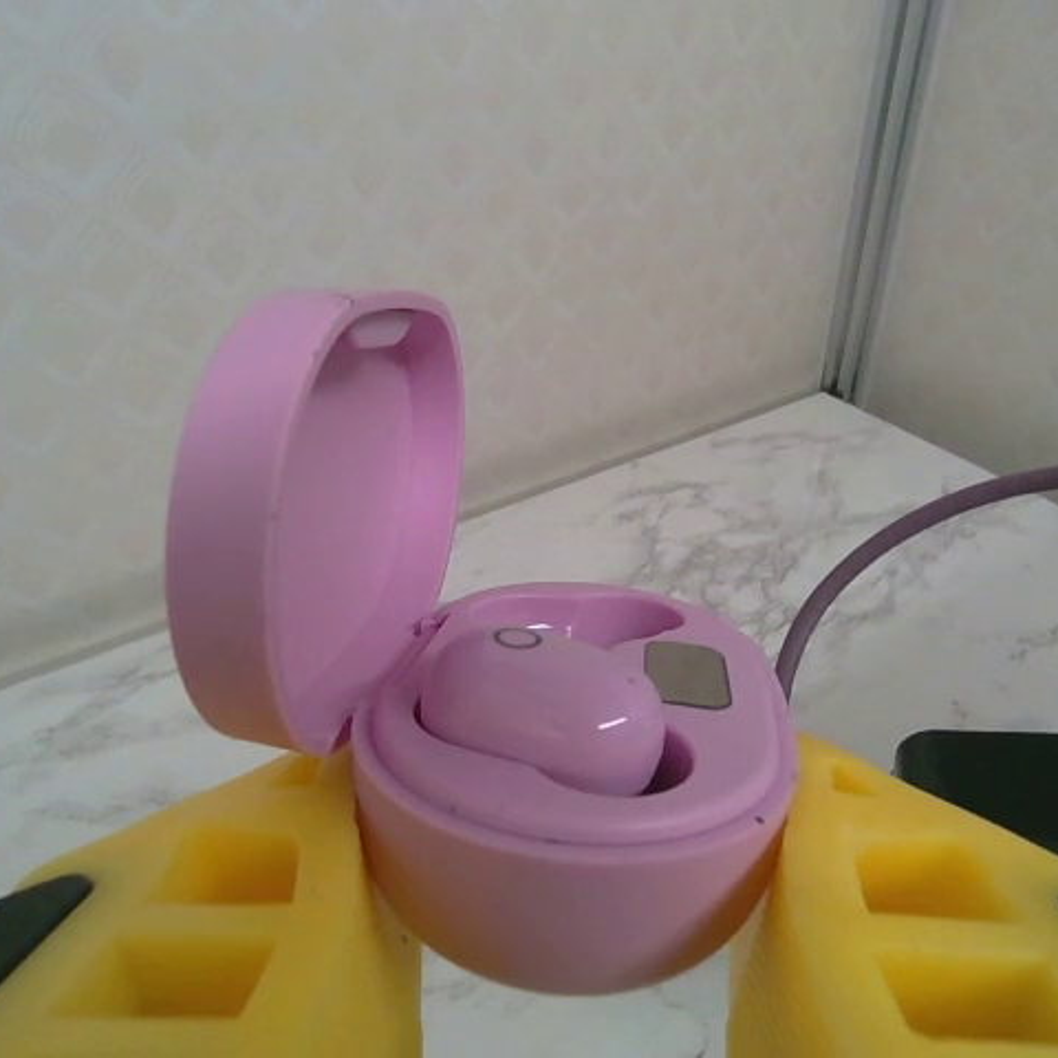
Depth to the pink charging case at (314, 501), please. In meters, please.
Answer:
0.084 meters
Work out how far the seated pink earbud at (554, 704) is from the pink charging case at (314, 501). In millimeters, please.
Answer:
33 millimeters
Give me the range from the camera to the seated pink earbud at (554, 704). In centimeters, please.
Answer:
6.8 centimeters
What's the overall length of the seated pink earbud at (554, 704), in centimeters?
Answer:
2.1 centimeters
